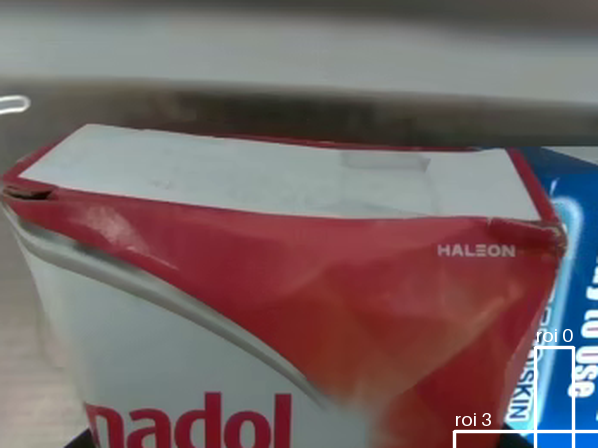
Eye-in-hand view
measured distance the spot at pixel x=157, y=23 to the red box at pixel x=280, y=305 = 68 mm
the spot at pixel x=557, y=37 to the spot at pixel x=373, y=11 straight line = 38 mm
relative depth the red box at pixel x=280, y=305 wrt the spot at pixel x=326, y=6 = -45 mm
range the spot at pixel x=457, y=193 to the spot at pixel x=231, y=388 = 37 mm
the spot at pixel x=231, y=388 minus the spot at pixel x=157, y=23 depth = -41 mm
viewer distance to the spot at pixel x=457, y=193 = 71 mm
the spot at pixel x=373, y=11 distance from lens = 109 mm
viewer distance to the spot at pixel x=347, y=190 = 70 mm
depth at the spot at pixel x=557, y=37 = 113 mm
